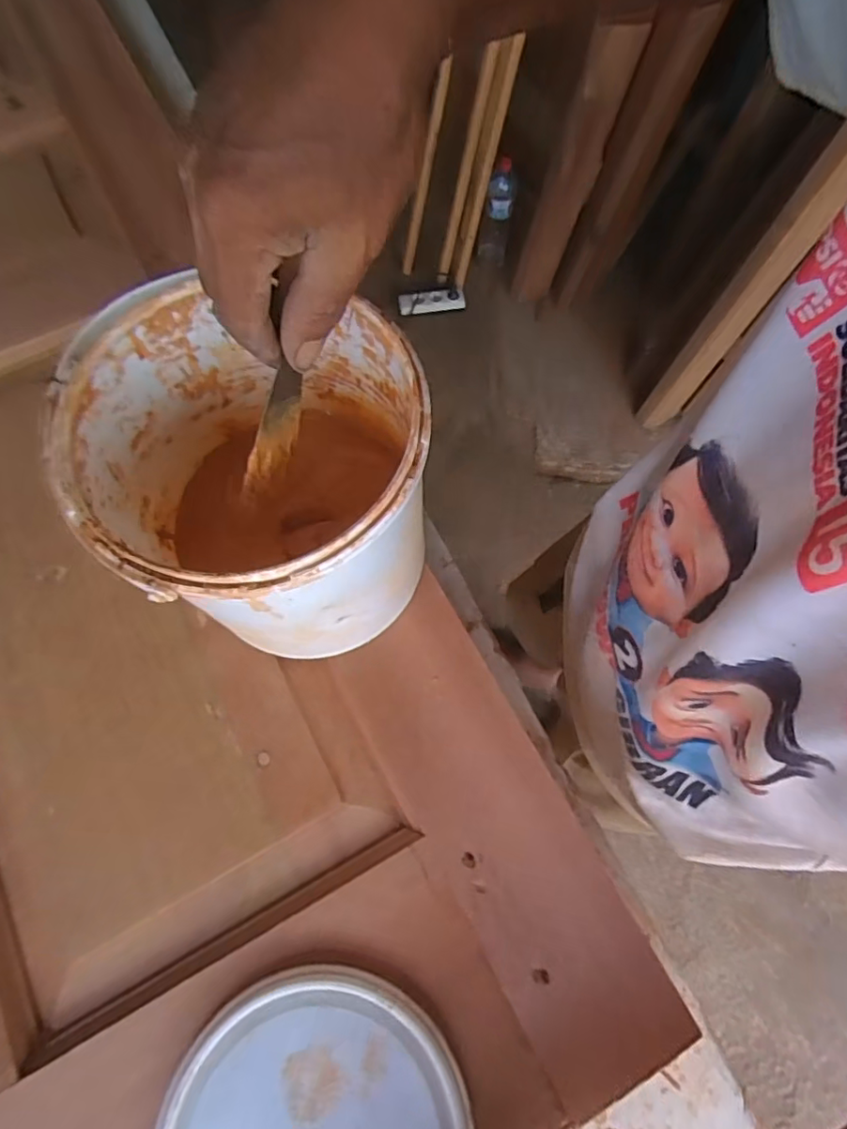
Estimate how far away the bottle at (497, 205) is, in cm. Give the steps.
Edges: (507, 156), (486, 264)
Real span ≈ 31.9 cm
Span in the image = √((507 - 486)² + (264 - 156)²) = 110 px
Focal length ≈ 560 px
Distance = focal length · real span / span in the image = 560 · 31.9 / 110 = 162.4 cm
